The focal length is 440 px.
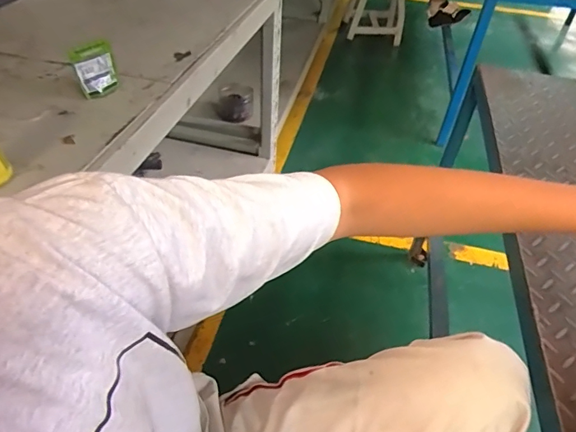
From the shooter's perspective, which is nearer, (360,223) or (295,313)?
(360,223)

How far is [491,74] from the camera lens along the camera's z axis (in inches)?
40.63

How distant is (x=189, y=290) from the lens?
0.892 ft

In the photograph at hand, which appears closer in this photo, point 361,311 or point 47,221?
point 47,221

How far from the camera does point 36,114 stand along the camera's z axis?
2.454ft

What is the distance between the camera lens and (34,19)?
3.437 ft

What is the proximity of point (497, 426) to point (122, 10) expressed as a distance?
1121mm

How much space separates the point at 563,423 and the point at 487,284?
1068mm

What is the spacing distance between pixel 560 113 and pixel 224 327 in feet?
3.258

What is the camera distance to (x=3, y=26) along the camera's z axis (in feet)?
3.307

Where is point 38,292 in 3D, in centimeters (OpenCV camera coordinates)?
(-11.2, 3.5, 19.8)

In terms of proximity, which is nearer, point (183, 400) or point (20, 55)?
point (183, 400)

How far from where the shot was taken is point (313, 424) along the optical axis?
461 millimetres

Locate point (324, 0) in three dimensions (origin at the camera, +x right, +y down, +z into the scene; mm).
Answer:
(212, -1246, 2545)

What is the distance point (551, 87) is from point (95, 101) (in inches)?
38.70

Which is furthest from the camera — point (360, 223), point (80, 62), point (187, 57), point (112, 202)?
point (187, 57)

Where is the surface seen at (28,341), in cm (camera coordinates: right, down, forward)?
(-11.7, 5.7, 20.0)

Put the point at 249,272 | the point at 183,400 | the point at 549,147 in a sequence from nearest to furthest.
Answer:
the point at 249,272 → the point at 183,400 → the point at 549,147

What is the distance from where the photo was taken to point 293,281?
137.2cm

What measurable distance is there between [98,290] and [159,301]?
0.166 ft

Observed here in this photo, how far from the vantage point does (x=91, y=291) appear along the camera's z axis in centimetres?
21.2

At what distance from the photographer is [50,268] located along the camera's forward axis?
20.6 cm

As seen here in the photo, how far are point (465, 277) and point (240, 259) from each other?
139.7 cm
